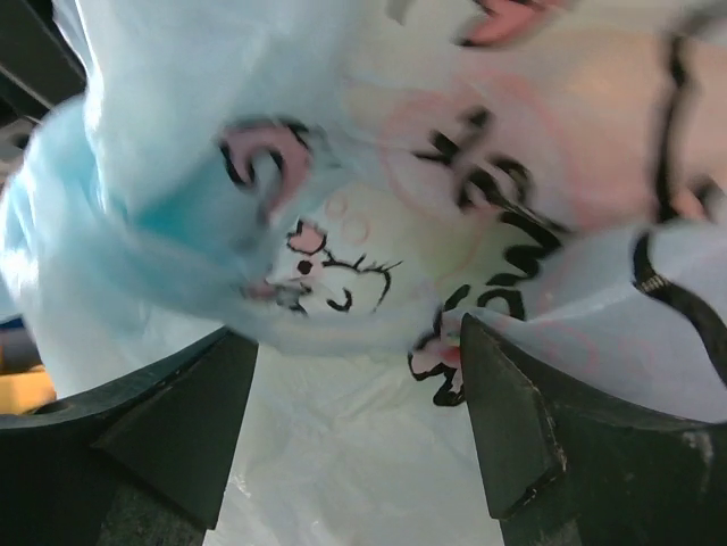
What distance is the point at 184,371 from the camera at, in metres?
That's 0.096 m.
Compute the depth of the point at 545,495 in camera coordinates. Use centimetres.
Approximately 7.5 cm.
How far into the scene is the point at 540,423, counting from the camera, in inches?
Its depth is about 3.0 in.
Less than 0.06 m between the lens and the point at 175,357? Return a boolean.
False
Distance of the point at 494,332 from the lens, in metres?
It's about 0.125 m away.
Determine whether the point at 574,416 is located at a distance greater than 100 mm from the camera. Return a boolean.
False
